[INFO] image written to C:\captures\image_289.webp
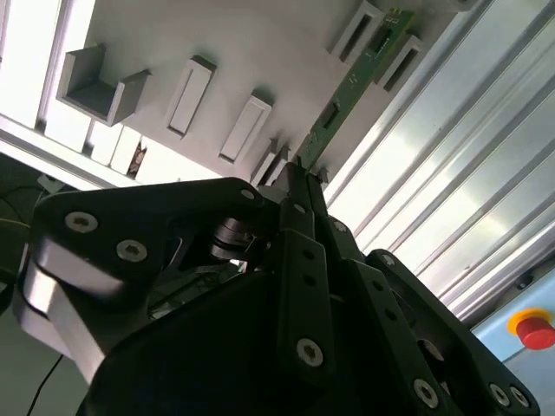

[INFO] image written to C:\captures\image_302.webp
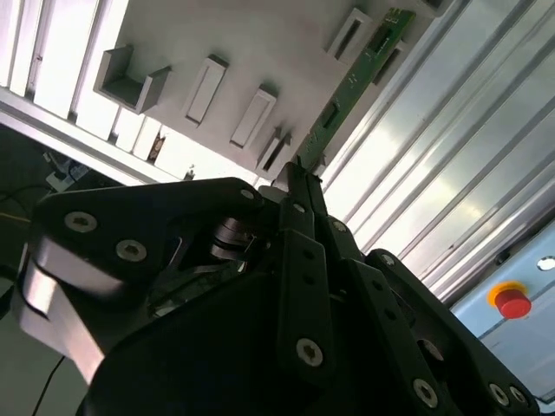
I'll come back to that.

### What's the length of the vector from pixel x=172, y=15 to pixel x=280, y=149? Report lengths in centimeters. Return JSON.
{"value_cm": 13}

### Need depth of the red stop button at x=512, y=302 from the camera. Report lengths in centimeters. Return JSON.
{"value_cm": 33}

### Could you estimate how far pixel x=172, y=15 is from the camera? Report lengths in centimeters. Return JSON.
{"value_cm": 26}

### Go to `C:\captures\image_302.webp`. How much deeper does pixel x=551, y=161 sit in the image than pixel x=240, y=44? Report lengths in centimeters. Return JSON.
{"value_cm": 4}

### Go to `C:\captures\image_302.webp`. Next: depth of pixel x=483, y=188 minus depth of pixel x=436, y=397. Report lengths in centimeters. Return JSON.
{"value_cm": 27}

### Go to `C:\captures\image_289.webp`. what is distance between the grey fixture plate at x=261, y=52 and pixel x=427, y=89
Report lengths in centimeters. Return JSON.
{"value_cm": 12}

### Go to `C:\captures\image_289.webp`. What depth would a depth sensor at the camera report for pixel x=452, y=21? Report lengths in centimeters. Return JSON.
{"value_cm": 23}

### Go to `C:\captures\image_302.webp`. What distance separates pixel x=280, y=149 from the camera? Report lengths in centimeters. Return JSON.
{"value_cm": 29}

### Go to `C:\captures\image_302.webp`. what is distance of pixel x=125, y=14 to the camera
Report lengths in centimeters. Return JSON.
{"value_cm": 27}

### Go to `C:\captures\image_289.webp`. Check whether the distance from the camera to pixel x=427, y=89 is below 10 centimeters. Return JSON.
{"value": false}

